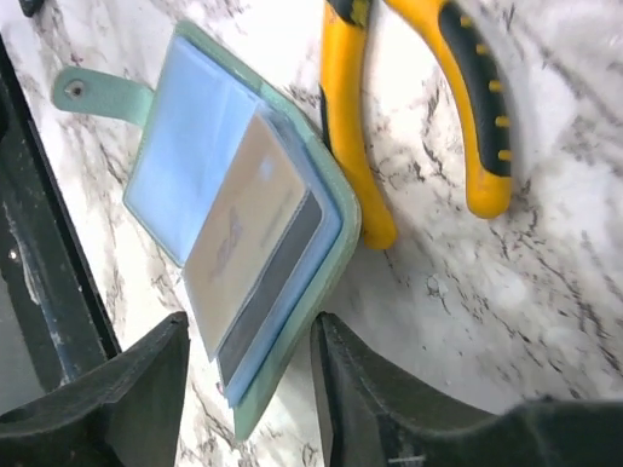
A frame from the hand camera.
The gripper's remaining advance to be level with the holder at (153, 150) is 11.3 cm.
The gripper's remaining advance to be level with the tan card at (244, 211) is 5.3 cm.
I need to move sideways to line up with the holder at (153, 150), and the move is 5.2 cm left.
